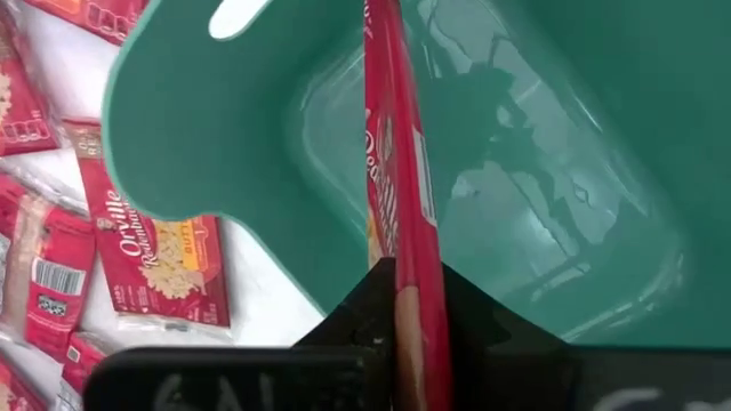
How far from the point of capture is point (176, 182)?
0.151 metres

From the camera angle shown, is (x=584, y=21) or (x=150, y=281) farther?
(x=150, y=281)

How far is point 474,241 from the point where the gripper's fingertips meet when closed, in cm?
13.2

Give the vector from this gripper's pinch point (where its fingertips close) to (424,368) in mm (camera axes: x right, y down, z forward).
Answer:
(0, 10, -45)

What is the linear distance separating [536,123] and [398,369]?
0.581ft

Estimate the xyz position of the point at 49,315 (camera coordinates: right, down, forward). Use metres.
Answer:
(-0.272, 0.093, 0.313)

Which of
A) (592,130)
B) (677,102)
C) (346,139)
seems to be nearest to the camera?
(677,102)

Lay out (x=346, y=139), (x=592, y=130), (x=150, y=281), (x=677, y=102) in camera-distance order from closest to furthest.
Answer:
1. (x=677, y=102)
2. (x=592, y=130)
3. (x=346, y=139)
4. (x=150, y=281)

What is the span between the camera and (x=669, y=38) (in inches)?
4.65

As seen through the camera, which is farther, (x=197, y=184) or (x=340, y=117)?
(x=340, y=117)

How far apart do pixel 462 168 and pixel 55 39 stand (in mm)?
286

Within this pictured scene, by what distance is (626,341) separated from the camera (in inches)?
8.39

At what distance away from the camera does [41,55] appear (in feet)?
0.841

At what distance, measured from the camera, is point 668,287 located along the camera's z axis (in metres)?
0.208

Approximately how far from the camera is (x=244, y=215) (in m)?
0.177

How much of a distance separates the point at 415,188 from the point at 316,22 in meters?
0.128

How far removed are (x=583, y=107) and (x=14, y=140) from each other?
379mm

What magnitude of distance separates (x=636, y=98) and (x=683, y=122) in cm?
2.2

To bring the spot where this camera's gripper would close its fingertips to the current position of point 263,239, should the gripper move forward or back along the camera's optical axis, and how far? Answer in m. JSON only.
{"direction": "forward", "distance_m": 0.068}

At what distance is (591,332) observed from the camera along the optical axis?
225 mm

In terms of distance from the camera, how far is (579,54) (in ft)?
0.561

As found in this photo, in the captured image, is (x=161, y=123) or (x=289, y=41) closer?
(x=161, y=123)

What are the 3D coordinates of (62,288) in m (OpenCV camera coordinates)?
(-0.252, 0.067, 0.303)

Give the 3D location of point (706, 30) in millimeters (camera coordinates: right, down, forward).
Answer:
(98, -51, 105)

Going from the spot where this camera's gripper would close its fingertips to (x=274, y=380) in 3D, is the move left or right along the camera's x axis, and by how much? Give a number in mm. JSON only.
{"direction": "left", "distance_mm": 19}

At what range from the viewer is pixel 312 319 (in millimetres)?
276

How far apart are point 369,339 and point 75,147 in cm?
29.7
